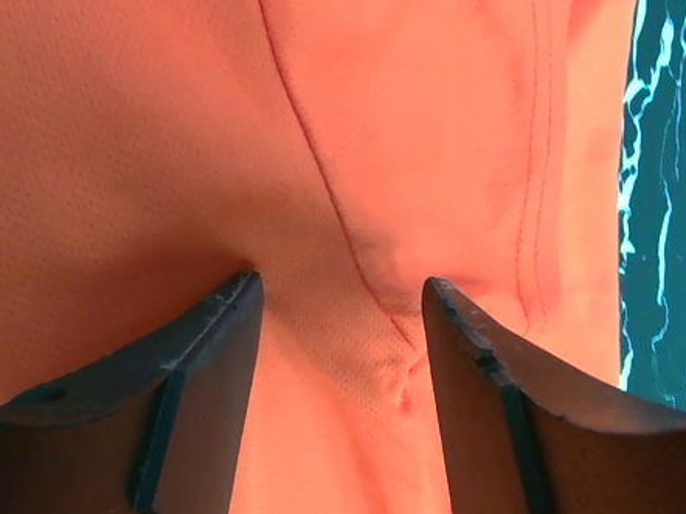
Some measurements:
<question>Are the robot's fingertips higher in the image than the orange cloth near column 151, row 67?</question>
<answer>No</answer>
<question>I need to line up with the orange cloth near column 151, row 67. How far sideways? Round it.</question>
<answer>Left by 4 cm</answer>
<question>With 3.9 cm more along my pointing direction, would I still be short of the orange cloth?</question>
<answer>No</answer>
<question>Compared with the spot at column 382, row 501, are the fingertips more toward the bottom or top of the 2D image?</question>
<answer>Top</answer>
